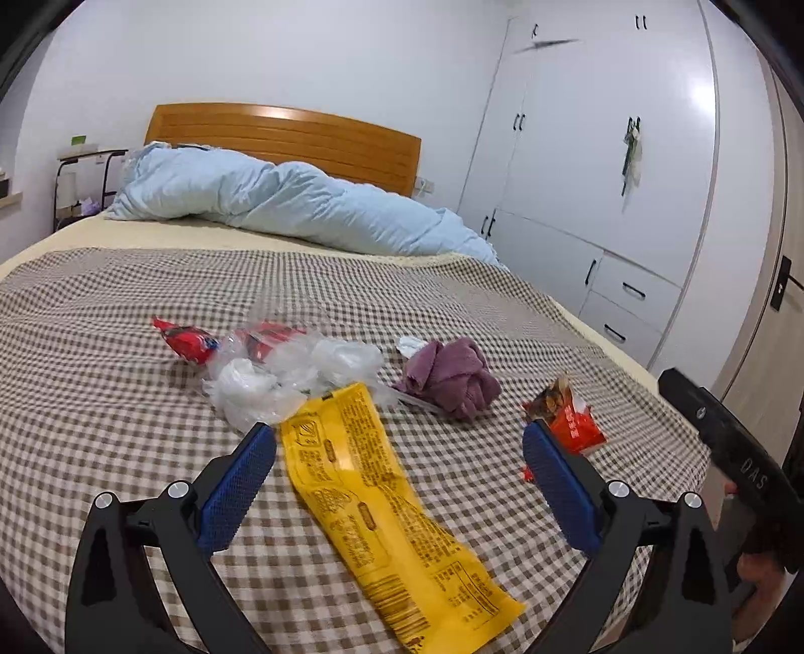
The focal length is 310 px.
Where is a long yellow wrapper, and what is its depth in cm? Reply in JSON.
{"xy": [382, 507], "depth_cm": 16.4}
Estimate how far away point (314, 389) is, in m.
0.263
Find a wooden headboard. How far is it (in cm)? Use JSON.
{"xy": [302, 136], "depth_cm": 145.8}
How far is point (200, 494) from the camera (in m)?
0.062
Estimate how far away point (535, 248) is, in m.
1.498
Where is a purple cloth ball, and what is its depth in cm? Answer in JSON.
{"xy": [451, 378], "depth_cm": 29.7}
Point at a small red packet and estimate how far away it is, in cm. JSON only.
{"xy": [189, 342], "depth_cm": 23.3}
